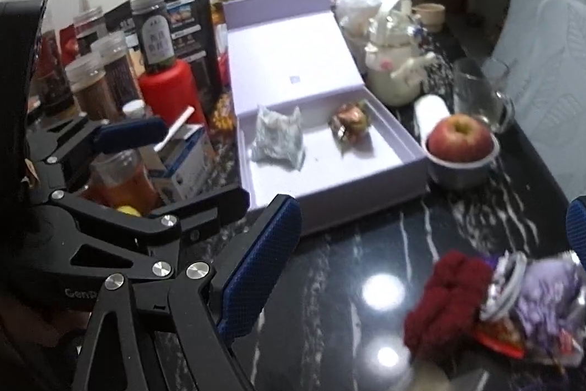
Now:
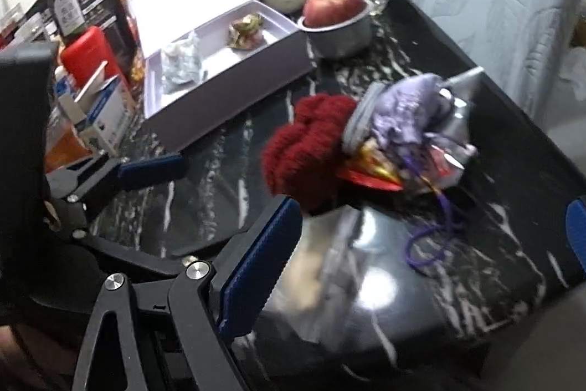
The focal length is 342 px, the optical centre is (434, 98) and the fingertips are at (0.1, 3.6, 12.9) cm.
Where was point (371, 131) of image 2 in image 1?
[514, 311]
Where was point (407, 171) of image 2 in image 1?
[532, 344]
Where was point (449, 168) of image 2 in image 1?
[571, 350]
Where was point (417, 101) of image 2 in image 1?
[561, 295]
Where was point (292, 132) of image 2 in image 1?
[440, 301]
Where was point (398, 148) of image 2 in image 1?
[539, 334]
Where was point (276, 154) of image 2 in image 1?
[426, 322]
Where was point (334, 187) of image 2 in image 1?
[461, 342]
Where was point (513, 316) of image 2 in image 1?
out of view
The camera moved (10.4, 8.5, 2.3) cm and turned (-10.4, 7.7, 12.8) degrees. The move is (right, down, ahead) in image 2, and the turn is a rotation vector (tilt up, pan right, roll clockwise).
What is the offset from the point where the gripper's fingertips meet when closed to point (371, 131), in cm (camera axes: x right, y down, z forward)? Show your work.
In image 1: (514, 311)
Lens distortion: too large to triangulate
Depth by eye ~ 24.2 cm
Right of the camera = (x - centre x) * depth / focal length = (371 - 434) * 24.2 / 342 = -4.5 cm
Down from the camera = (y - centre y) * depth / focal length = (131 - 98) * 24.2 / 342 = 2.3 cm
Offset = (right, down, depth) - fingertips = (-4.5, 2.3, 24.2) - (0.1, 3.6, 12.9) = (-4.6, -1.3, 11.3) cm
Would closing now pinch that exact spot? no
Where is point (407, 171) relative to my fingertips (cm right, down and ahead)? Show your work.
In image 1: (532, 344)
Lens distortion: too large to triangulate
Depth by eye ~ 23.8 cm
Right of the camera = (x - centre x) * depth / focal length = (407 - 434) * 23.8 / 342 = -1.9 cm
Down from the camera = (y - centre y) * depth / focal length = (171 - 98) * 23.8 / 342 = 5.1 cm
Offset = (right, down, depth) - fingertips = (-1.9, 5.1, 23.8) - (0.1, 3.6, 12.9) = (-2.0, 1.5, 10.9) cm
Would closing now pinch that exact spot? no
